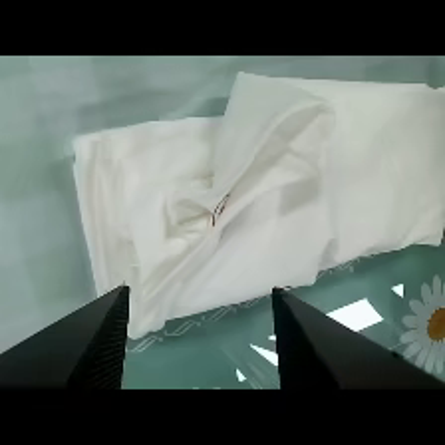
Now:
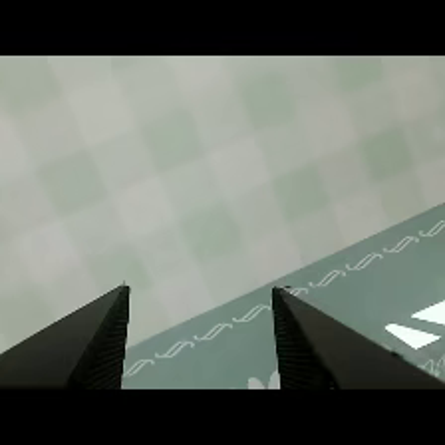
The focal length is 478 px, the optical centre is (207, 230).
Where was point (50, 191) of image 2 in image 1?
out of view
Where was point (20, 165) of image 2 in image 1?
out of view
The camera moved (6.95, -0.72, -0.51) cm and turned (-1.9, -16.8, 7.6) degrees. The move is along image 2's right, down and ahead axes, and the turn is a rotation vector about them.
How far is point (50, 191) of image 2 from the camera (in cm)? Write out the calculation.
In image 1: out of view, so can't triangulate
Depth by eye ≈ 34.9 cm
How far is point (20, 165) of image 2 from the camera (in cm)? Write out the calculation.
In image 1: out of view, so can't triangulate
Depth by eye ≈ 34.3 cm
